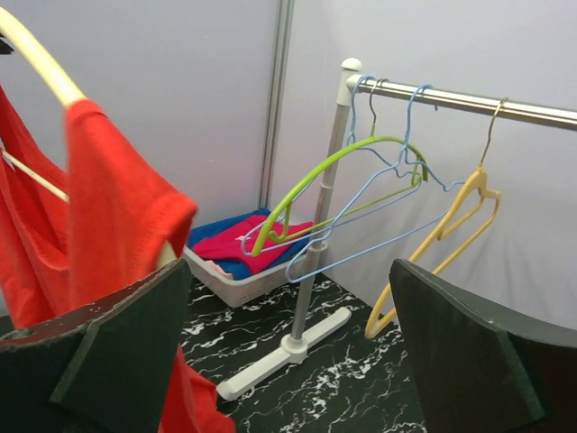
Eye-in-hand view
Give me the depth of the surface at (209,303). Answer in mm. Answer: Approx. 849 millimeters
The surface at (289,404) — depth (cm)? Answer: Approx. 62.9 centimeters
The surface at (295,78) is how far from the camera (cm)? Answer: Approx. 95.4 centimeters
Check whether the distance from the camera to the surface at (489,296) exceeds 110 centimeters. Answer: No
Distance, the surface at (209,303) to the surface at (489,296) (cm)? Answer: Approx. 61.1 centimeters
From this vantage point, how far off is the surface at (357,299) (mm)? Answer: Approx. 938 millimeters
